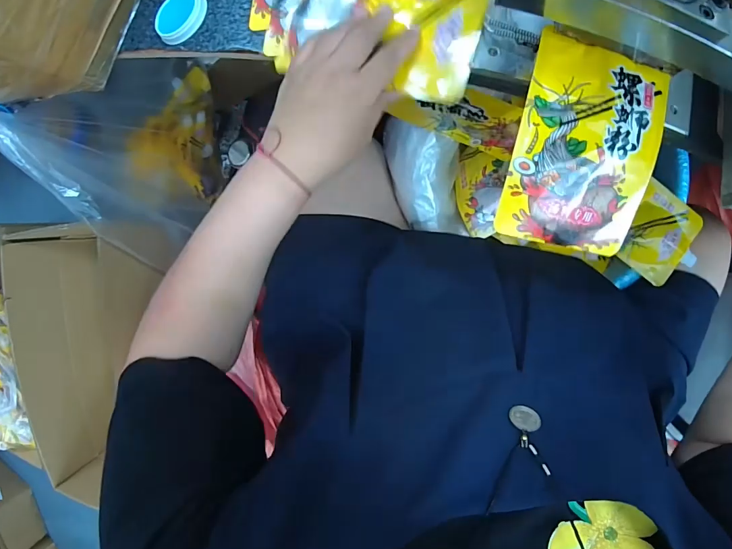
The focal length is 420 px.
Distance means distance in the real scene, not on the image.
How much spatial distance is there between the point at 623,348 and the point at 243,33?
0.497 meters

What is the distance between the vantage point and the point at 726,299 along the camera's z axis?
30.91 inches

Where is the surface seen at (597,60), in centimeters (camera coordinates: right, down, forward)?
(17.3, -17.0, 25.8)

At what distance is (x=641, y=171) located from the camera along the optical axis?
10.63 inches

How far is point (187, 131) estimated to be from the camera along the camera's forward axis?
0.756 metres

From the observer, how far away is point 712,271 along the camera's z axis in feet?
1.475

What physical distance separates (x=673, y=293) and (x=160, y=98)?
943 millimetres

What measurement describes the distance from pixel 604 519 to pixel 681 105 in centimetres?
36.8

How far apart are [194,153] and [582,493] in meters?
0.852

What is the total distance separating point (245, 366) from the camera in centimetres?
65.9

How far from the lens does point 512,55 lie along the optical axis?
0.316 metres

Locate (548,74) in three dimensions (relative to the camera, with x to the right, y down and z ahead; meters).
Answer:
(0.130, -0.152, 0.265)

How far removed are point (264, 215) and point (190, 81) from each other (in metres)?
0.630

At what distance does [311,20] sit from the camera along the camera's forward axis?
339 mm

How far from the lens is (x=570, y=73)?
263mm

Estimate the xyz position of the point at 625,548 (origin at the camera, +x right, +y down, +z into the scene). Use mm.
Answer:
(148, 176, 180)

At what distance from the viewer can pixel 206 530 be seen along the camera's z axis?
0.592ft
